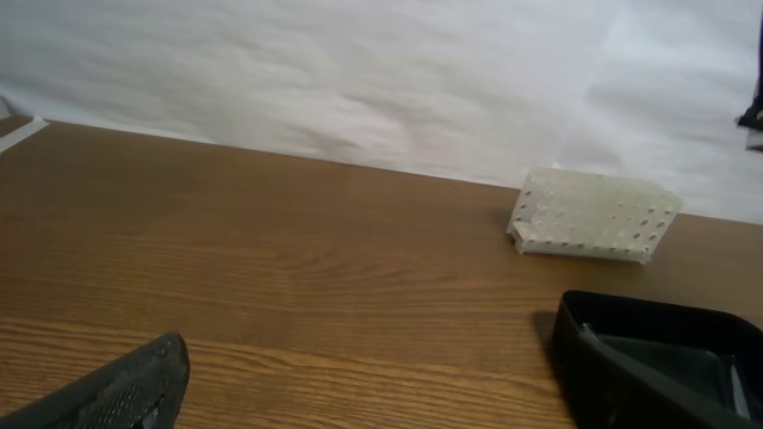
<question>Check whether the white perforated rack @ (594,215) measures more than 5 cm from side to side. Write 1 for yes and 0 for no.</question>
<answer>1</answer>
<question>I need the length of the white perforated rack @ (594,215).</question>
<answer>18.6 cm.</answer>
